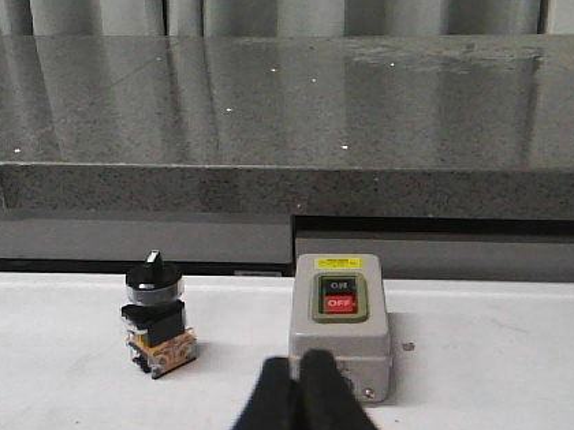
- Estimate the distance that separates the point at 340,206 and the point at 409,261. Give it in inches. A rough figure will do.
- 3 in
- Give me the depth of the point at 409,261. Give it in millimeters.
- 534 mm
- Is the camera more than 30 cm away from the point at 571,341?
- Yes
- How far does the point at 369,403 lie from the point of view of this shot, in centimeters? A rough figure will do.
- 40 cm
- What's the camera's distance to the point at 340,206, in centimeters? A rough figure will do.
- 50 cm
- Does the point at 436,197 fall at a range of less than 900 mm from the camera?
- Yes
